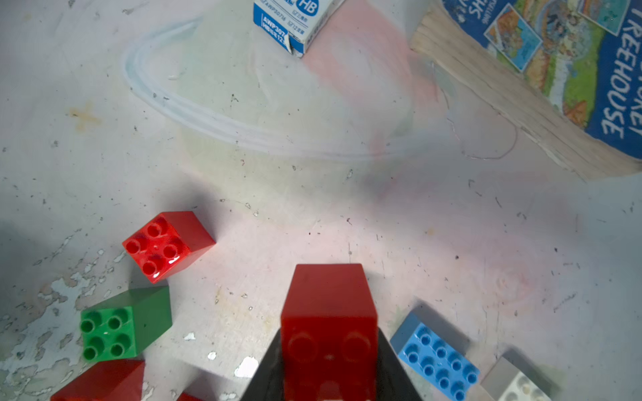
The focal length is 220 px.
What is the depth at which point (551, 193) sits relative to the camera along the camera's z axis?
0.693 ft

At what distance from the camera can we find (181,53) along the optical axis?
19.4 cm

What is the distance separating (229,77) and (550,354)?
0.373 meters

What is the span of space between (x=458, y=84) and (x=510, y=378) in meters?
0.242

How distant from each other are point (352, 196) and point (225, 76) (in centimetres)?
14.7

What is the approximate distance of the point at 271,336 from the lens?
0.193m

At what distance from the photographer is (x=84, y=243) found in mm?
187

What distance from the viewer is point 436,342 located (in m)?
0.183

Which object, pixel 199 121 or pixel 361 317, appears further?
pixel 199 121

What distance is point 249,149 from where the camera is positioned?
0.195 metres

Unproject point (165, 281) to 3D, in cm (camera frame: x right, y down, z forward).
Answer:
(-13.3, 5.8, 18.8)

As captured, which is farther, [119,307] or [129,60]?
[129,60]

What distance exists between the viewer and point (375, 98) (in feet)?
0.664

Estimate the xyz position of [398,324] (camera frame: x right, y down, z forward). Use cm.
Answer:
(6.6, 9.6, 20.0)

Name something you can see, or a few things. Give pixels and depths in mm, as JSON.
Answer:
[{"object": "blue long brick", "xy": [437, 358], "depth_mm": 179}, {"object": "white brick", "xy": [517, 385], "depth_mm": 187}, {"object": "book", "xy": [572, 69], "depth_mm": 178}, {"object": "red square brick", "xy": [166, 244], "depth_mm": 151}, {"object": "pencil box", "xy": [295, 20], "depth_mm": 181}, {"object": "green square brick", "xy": [121, 323], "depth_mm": 144}]

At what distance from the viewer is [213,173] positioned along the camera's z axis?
0.634 feet

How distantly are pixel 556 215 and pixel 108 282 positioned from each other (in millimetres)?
401

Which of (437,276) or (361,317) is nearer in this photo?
(361,317)
